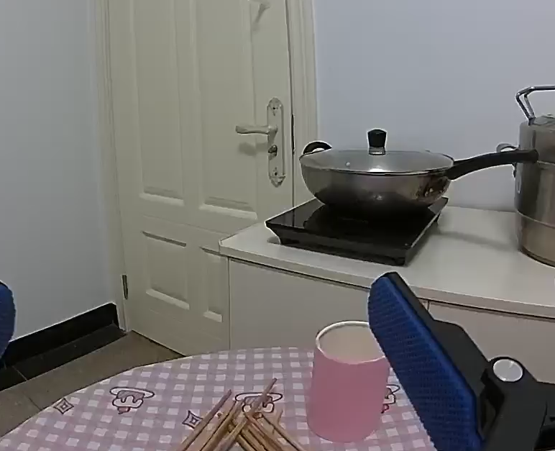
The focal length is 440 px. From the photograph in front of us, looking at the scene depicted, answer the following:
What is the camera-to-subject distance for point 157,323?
5.978 feet

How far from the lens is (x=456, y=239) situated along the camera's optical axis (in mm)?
835

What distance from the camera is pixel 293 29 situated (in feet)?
3.782

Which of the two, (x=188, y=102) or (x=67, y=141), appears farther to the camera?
(x=67, y=141)

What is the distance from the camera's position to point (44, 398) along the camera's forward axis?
1.401 metres

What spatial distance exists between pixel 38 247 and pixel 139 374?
1298 millimetres

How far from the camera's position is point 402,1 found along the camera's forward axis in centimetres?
98.2

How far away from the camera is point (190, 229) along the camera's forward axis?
157.5 centimetres

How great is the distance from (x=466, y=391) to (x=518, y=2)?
3.516 ft

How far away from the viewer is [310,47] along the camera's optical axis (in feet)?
3.748

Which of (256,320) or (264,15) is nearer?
(256,320)

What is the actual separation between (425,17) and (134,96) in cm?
109.3

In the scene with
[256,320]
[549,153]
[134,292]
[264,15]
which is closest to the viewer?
[549,153]

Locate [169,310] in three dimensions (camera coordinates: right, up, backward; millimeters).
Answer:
(-427, -352, -1756)

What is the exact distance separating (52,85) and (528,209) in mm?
1623

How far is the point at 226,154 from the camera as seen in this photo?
1.402 metres

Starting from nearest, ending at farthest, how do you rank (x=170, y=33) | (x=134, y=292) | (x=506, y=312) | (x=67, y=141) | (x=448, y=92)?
(x=506, y=312)
(x=448, y=92)
(x=170, y=33)
(x=67, y=141)
(x=134, y=292)

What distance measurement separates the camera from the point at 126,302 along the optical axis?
1.905m

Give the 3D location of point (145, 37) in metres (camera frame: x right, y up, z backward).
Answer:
(-0.468, 0.682, -1.462)

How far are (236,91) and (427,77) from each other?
59.3cm

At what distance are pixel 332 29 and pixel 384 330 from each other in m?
1.136

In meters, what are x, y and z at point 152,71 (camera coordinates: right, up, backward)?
(-0.445, 0.552, -1.487)
